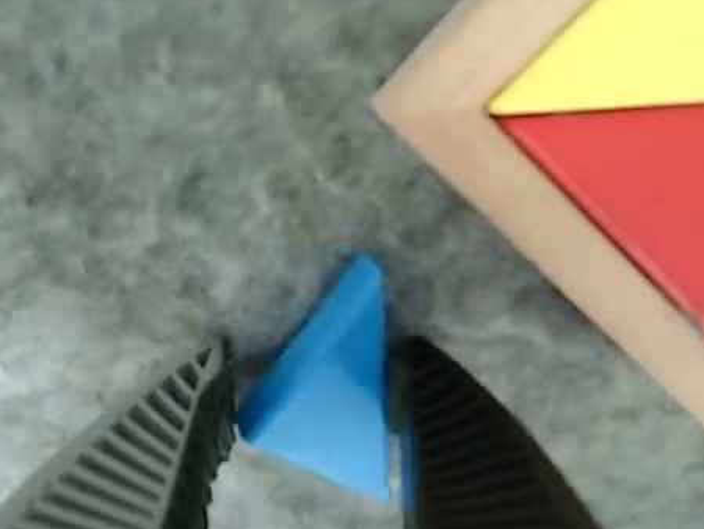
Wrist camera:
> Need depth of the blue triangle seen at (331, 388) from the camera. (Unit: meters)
0.108 meters
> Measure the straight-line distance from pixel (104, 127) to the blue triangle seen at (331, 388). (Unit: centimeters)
5.0 centimeters
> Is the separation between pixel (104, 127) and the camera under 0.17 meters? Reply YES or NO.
YES
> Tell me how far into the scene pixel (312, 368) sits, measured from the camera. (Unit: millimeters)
107 millimeters
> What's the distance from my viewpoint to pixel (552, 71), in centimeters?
9.0 centimeters
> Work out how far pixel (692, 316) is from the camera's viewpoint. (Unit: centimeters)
10.9 centimeters
